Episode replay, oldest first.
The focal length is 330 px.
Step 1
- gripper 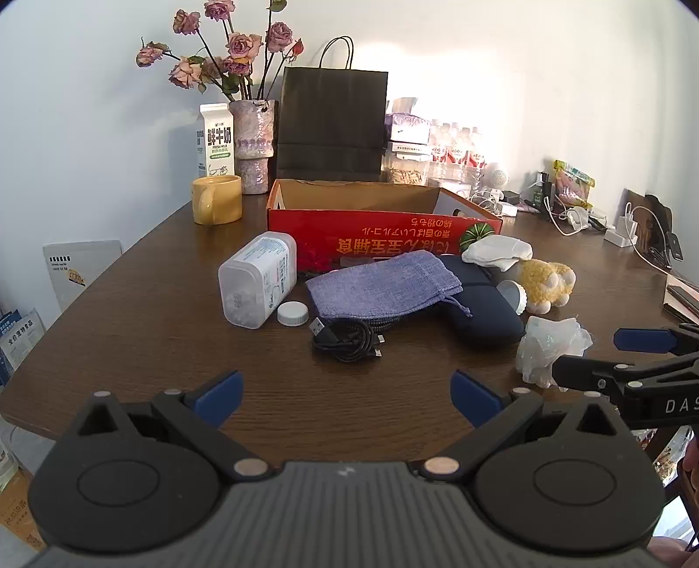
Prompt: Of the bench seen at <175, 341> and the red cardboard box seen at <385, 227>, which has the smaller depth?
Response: The bench.

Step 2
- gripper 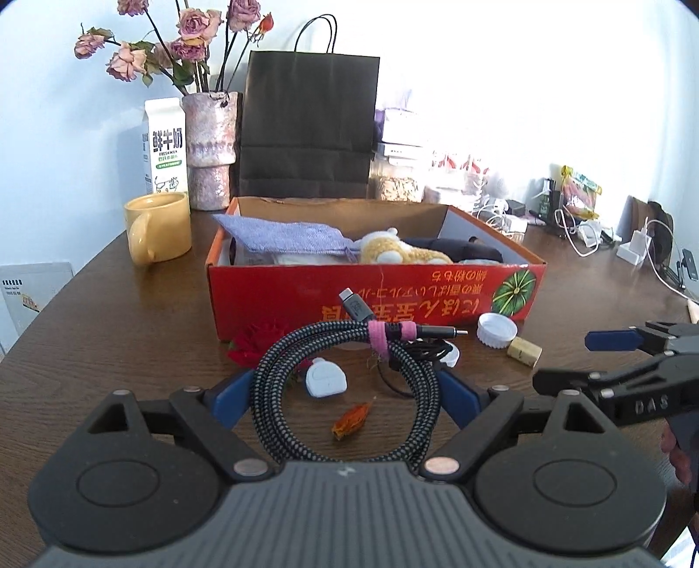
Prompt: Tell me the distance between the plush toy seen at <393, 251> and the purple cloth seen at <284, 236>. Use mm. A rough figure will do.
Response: 106 millimeters.

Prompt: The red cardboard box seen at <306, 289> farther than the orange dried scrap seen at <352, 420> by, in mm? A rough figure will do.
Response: 54 millimeters.

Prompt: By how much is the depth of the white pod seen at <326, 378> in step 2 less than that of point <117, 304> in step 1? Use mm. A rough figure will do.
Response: 80 millimeters.

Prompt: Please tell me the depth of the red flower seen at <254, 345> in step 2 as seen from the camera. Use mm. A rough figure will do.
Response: 219 millimeters.

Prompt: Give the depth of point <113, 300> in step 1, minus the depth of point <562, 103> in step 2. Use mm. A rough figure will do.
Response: -371 millimeters.

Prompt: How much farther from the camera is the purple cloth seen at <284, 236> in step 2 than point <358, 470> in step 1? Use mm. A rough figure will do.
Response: 242 millimeters.

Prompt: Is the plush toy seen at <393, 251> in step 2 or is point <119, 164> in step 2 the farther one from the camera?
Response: Point <119, 164> in step 2.

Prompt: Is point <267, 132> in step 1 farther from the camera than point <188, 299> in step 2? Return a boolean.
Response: True

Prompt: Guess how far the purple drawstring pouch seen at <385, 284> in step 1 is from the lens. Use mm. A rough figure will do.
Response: 326 millimeters.

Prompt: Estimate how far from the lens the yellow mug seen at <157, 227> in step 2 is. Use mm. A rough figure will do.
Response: 359 millimeters.

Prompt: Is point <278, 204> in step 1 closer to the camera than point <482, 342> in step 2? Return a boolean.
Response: False

